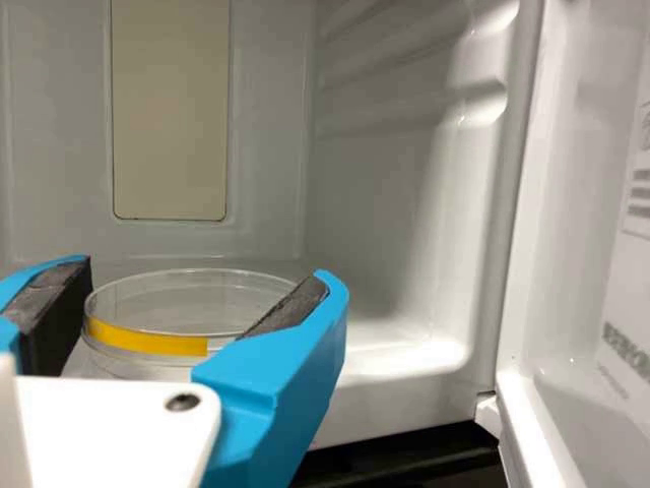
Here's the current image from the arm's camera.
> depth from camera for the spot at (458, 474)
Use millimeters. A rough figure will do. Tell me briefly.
Roughly 205 mm from the viewpoint.
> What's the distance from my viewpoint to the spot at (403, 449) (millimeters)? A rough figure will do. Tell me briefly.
Close to 203 mm.
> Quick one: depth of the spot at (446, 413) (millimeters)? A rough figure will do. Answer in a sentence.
Its depth is about 209 mm.
